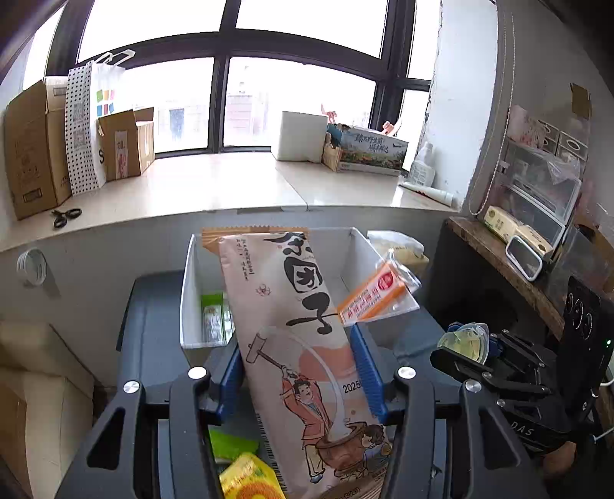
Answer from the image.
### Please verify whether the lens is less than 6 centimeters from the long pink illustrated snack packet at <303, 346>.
Nope

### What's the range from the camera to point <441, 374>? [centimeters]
32 centimeters

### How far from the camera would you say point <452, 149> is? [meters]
0.62 meters

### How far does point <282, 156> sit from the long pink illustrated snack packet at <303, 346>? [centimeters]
76 centimeters

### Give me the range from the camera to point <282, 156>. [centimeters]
74 centimeters

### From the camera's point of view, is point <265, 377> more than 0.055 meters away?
Yep

